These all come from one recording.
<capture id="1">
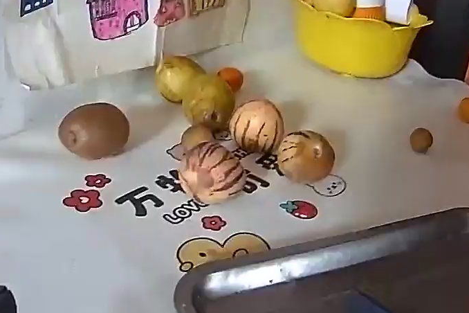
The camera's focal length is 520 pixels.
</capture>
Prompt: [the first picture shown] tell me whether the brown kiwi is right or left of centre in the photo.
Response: Left.

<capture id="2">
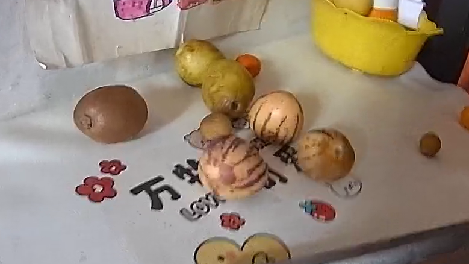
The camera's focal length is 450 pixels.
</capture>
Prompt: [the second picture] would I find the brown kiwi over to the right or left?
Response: Left.

